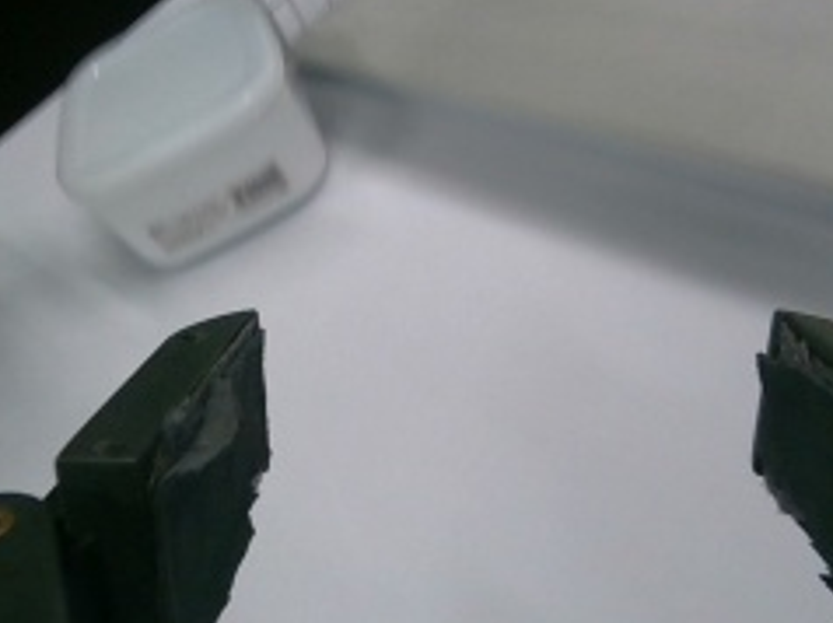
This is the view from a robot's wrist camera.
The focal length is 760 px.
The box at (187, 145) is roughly 11 cm across.
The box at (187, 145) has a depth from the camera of 32 cm.
